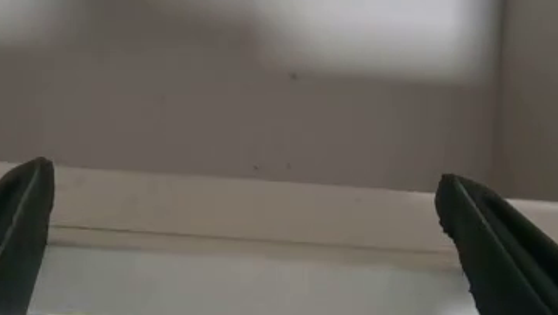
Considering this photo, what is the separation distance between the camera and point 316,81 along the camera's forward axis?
0.312 m

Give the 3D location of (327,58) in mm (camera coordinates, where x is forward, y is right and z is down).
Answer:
(314, 28, -58)

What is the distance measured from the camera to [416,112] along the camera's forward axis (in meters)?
0.321

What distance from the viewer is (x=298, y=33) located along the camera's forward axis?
1.020 ft

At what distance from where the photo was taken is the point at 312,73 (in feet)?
1.024

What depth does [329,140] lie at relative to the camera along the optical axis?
30.9cm

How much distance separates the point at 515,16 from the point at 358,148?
11.8cm

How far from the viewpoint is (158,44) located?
0.297 m

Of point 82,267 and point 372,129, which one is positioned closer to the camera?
point 82,267

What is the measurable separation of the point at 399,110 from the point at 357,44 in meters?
0.047

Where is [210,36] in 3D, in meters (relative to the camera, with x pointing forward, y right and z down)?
(0.302, -0.041, -0.071)

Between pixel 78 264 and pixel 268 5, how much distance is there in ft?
0.740

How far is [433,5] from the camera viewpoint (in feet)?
1.068

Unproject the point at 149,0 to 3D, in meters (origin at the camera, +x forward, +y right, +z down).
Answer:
(0.296, -0.076, -0.091)

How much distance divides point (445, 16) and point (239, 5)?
0.124m

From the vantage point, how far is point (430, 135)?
0.317 metres

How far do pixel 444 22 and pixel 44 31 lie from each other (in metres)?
0.237

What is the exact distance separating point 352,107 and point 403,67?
0.129 feet

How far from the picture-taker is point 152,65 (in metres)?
0.296
